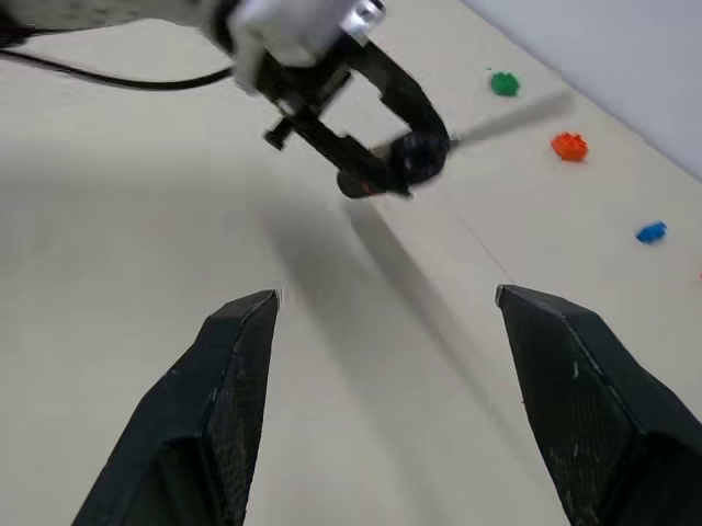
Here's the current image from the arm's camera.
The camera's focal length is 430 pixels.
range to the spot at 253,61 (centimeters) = 19.1
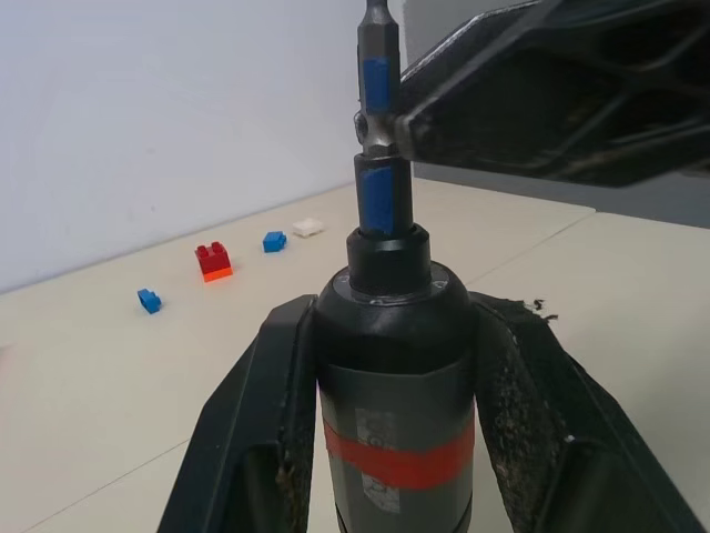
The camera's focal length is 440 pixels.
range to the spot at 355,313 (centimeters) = 8.1
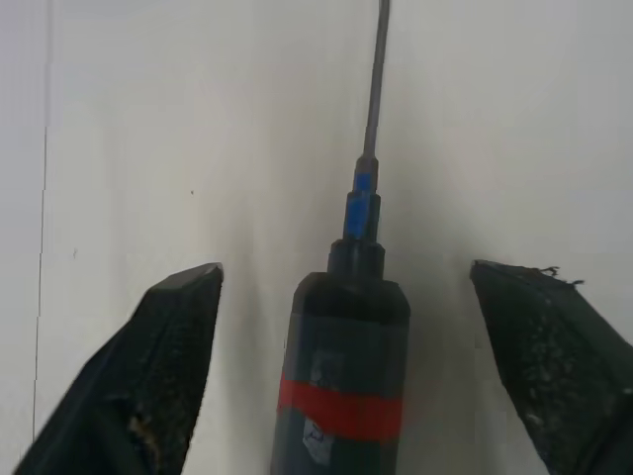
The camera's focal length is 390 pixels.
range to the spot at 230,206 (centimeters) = 15.4
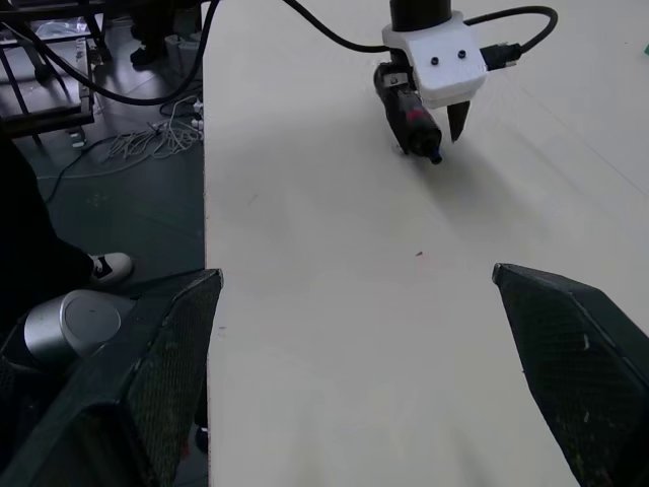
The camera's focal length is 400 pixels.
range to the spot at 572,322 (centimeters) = 7.2
